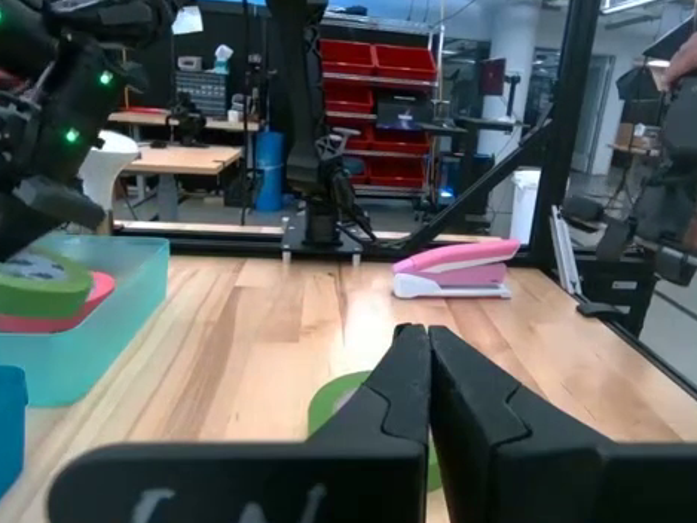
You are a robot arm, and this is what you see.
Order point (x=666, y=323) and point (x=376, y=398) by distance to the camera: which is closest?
Point (x=376, y=398)
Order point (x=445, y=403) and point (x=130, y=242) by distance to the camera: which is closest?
Point (x=445, y=403)
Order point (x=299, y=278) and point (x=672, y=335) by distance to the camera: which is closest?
Point (x=299, y=278)
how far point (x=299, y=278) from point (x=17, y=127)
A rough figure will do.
0.36 metres
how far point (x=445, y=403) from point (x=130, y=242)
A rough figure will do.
0.58 metres
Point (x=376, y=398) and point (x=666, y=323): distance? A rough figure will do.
2.87 metres
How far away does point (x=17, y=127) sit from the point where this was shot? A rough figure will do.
0.41 metres
